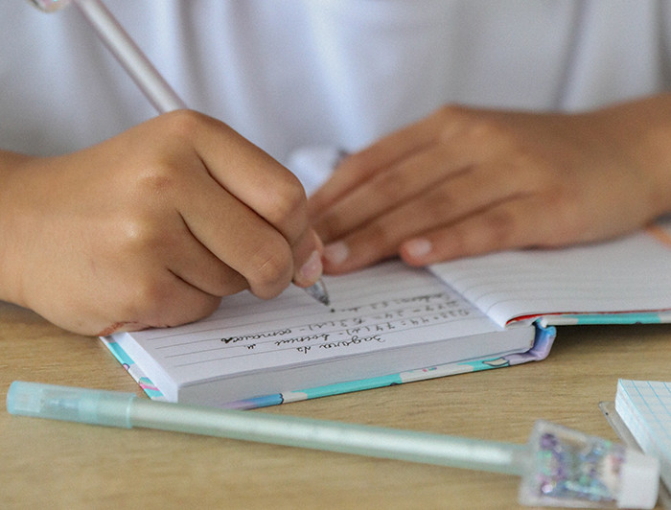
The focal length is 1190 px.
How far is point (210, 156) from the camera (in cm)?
35.9
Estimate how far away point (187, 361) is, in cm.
34.2
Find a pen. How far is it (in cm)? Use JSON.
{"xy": [534, 462], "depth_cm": 29.2}
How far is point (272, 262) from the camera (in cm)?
36.7
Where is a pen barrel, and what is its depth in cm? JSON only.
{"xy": [332, 436], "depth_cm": 30.9}
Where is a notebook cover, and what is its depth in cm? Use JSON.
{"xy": [361, 383], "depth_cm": 35.0}
